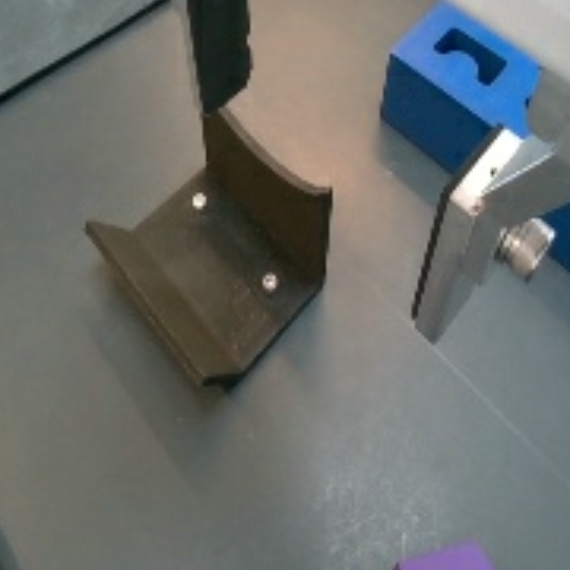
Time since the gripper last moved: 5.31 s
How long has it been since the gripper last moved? 5.31 s
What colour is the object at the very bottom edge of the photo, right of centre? Purple
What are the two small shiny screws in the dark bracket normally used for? They are normally used to fasten a part firmly to a surface.
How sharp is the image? The image is somewhat soft and low in resolution, though the main shapes are clear.
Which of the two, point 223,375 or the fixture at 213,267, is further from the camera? The fixture at 213,267.
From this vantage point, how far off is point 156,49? 0.458 m.
